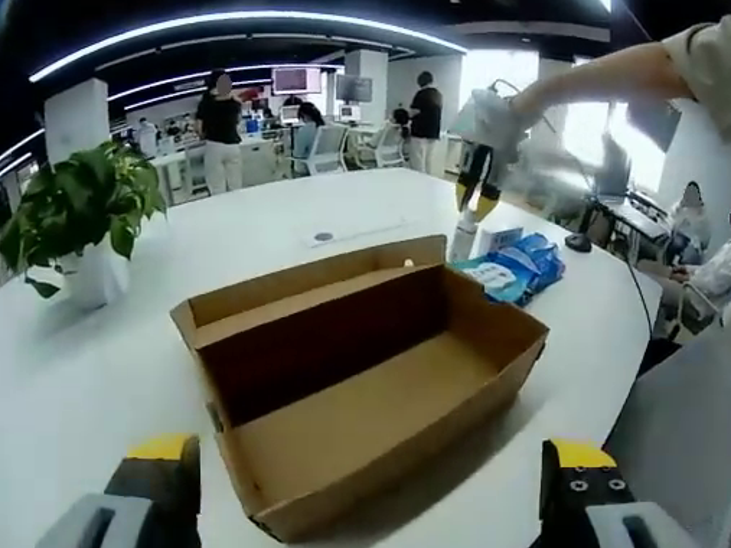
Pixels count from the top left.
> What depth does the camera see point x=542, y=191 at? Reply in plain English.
The range from the camera to point x=542, y=191 is 2.154 metres.
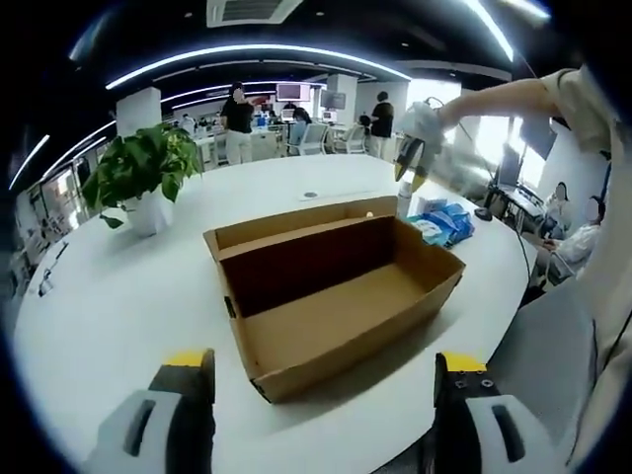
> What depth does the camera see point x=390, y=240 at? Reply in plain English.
The range from the camera to point x=390, y=240 is 0.360 metres.
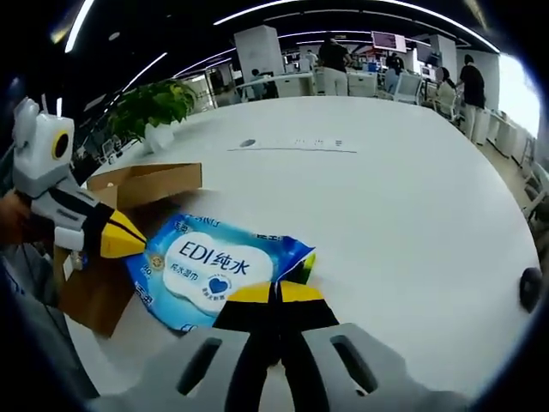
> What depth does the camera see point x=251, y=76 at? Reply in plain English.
The range from the camera to point x=251, y=76 is 4.408 metres.
